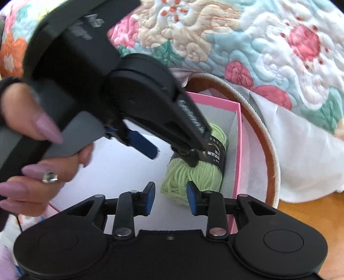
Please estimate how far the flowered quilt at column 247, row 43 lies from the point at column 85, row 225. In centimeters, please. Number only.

22.5

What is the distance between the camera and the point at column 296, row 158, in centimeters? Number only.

18.7

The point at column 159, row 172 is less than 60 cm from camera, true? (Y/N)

Y.

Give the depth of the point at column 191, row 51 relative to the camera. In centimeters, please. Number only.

20.7

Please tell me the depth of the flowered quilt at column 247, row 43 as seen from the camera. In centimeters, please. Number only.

14.7

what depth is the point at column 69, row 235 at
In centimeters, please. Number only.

4.8

